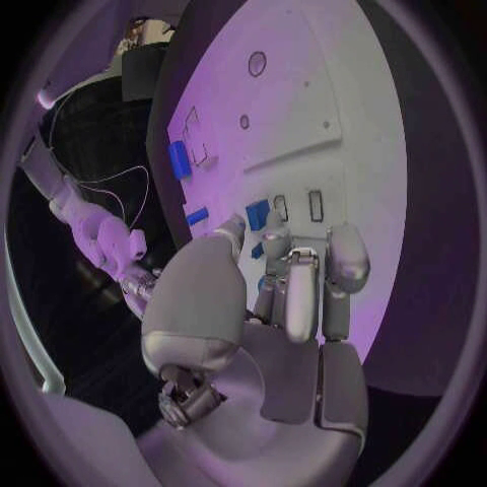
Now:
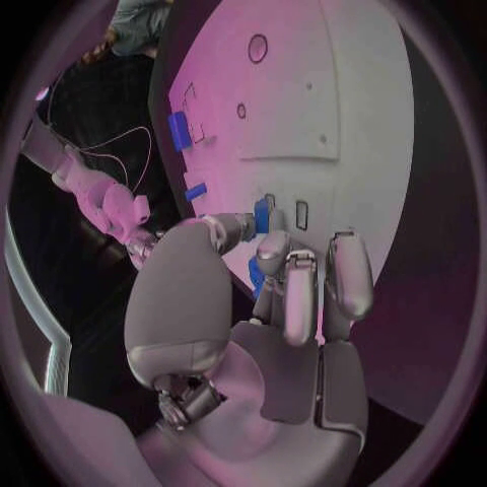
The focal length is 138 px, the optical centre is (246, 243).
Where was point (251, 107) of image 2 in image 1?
[253, 116]
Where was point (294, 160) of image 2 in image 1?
[301, 155]
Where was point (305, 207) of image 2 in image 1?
[319, 196]
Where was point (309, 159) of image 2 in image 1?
[315, 150]
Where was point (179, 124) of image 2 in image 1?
[179, 154]
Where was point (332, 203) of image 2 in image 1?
[343, 183]
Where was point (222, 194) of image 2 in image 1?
[226, 215]
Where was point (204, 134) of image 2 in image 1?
[207, 153]
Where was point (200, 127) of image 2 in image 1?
[202, 146]
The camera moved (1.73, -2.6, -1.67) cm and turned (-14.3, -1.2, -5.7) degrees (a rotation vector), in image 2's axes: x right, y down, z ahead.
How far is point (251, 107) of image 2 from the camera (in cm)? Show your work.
Match in image 1: (253, 116)
Lens distortion: too large to triangulate
Depth by eye: about 10.3 cm
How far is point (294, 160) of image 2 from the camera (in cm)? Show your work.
Match in image 1: (301, 155)
Lens distortion: too large to triangulate
Depth by eye: about 10.6 cm
